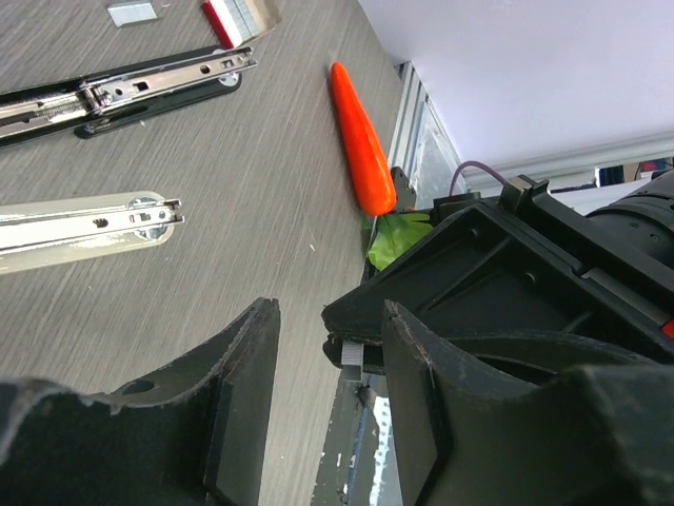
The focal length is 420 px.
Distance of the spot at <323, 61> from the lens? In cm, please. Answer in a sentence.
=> Along the camera's viewing axis, the spot at <323, 61> is 46.3 cm out.
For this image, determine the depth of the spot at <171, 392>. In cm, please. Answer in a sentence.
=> The spot at <171, 392> sits 6.5 cm from the camera.
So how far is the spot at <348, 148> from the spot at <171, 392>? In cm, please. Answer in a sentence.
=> The segment joining the spot at <348, 148> and the spot at <171, 392> has a length of 43.6 cm.
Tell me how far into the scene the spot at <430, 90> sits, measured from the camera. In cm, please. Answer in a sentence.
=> The spot at <430, 90> lies at roughly 71.8 cm from the camera.
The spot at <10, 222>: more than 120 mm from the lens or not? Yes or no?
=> yes
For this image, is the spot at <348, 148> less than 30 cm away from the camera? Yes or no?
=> no
